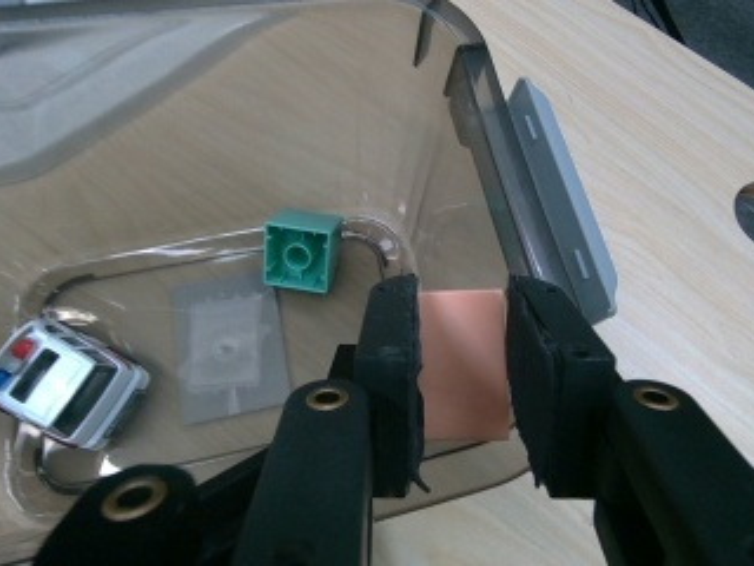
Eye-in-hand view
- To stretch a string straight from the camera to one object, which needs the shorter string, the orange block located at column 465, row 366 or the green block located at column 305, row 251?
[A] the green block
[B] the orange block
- [B] the orange block
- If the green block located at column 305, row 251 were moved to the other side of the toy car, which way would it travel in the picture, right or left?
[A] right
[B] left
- [B] left
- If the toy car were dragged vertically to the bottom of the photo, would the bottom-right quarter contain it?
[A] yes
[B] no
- [B] no
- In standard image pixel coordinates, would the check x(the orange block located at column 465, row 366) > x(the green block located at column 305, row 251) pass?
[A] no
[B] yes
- [B] yes
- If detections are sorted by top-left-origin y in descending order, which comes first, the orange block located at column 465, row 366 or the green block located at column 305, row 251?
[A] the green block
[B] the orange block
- [B] the orange block
